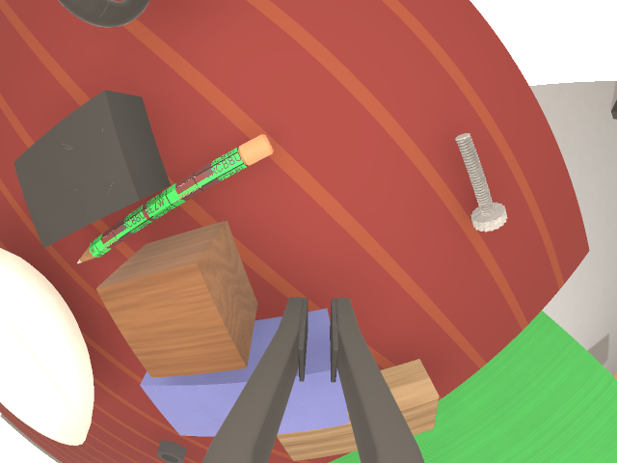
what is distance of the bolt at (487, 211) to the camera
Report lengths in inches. 4.8
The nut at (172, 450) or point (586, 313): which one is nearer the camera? nut at (172, 450)
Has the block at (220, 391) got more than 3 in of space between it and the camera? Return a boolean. True
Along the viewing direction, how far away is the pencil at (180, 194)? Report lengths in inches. 4.5
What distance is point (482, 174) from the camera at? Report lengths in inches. 4.5
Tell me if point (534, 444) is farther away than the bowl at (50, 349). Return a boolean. True
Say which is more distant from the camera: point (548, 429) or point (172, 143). point (548, 429)
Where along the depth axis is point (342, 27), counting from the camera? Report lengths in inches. 4.0
